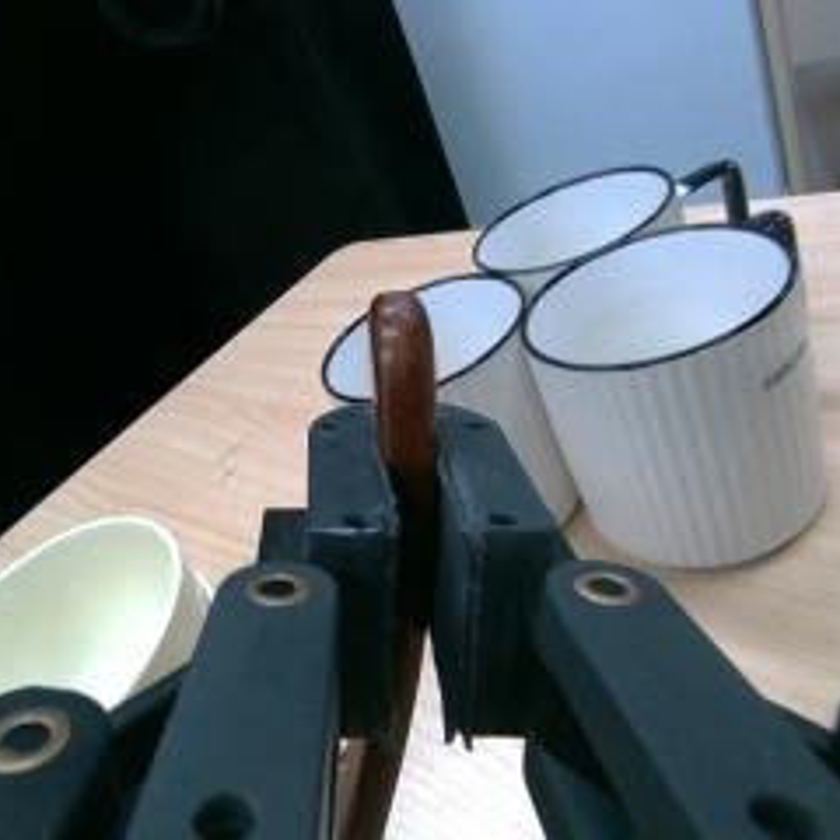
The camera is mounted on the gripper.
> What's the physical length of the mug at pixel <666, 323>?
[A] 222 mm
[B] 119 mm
B
